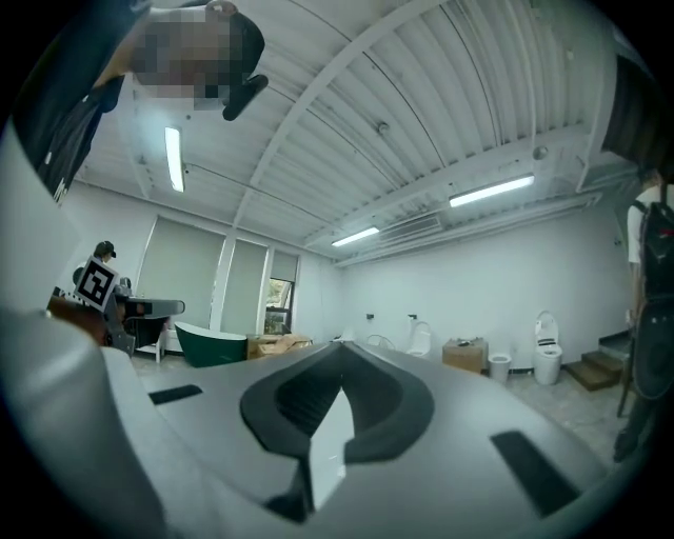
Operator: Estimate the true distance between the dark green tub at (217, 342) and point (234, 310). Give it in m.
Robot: 0.97m.
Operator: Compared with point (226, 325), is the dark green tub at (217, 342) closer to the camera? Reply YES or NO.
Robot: YES.
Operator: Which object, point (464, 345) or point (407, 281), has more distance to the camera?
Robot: Point (407, 281).
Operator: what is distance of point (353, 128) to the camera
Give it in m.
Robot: 1.34m.
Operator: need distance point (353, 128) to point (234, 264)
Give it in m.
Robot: 3.28m.
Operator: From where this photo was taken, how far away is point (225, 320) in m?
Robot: 2.74m.
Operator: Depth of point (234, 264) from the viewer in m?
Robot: 3.07m.
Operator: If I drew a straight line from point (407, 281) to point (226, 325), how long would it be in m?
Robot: 3.97m.
